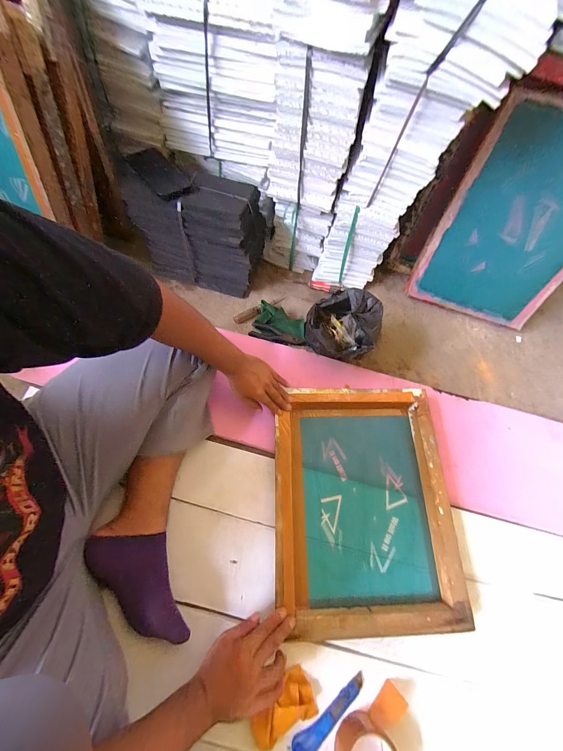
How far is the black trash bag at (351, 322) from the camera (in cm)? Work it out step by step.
Edge pixels: (304, 325), (382, 325)
Physical size ~ 19.6 cm
Size in the image = 382 - 304 = 78 px
Focal length ~ 270 px
Depth = focal length * physical size / size in the image = 270 * 19.6 / 78 = 67.8 cm
